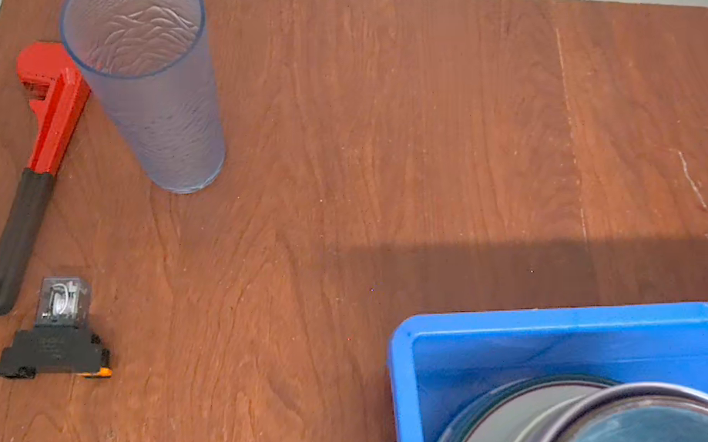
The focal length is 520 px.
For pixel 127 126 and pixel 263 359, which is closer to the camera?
pixel 127 126

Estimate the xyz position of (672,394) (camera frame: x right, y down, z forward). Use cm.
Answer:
(15.0, 7.8, 24.7)

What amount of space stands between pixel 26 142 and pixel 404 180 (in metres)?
0.32

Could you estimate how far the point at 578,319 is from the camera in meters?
0.30

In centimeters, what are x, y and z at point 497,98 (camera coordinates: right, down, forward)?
(12.6, -9.9, 48.7)

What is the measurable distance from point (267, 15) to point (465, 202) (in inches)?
9.76

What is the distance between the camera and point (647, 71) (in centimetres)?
51.4

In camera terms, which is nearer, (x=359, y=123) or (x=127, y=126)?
(x=127, y=126)

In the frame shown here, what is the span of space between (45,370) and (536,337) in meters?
0.32

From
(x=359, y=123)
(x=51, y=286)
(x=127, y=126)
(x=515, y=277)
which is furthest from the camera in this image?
(x=359, y=123)

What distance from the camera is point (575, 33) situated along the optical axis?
52.6cm

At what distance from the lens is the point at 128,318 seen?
1.230 ft

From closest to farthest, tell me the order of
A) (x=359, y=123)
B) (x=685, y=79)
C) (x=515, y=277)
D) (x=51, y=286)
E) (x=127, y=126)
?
(x=127, y=126), (x=51, y=286), (x=515, y=277), (x=359, y=123), (x=685, y=79)

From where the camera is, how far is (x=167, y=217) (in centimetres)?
41.2

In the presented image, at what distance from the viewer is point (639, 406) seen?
0.24 meters

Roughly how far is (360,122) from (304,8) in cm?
12.8

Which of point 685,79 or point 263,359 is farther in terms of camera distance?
point 685,79

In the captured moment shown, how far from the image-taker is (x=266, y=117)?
45.8 centimetres

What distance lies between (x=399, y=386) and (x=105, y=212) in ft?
0.90

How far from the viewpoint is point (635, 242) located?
439mm

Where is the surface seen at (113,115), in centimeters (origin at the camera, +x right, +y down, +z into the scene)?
(-15.5, -6.1, 33.3)

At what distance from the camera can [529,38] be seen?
518 mm

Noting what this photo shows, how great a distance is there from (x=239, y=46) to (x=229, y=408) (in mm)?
302
